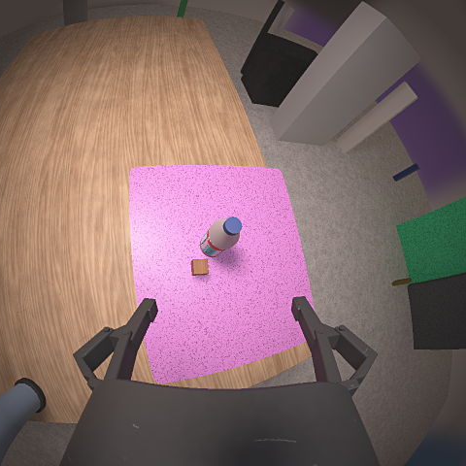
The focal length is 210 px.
Query: Am I supposed to move up or down in my camera frame to point at point [239, 203]? Tell me briefly.
Result: Up, as the camera sees it.
Query: Is the cube right of the gripper or left of it? Tell me briefly.
Result: The answer is left.
Query: How big is the gap between the gripper tips and the bottle? Tell me briefly.
Result: I estimate 8.8 inches.
